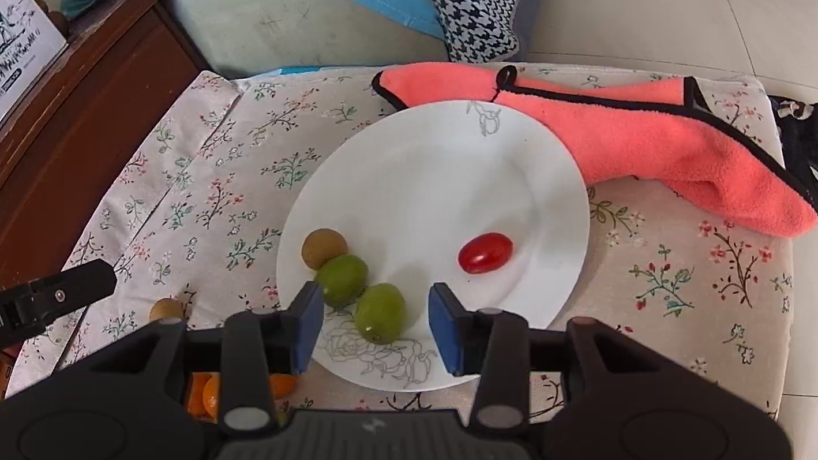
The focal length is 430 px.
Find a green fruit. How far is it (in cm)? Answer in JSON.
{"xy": [379, 309], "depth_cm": 22.0}
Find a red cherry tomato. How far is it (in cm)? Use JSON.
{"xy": [486, 252], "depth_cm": 22.3}
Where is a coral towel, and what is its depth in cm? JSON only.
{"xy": [652, 130], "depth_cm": 20.3}
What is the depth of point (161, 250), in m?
0.367
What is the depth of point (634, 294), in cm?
19.9
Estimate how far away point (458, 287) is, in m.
0.237
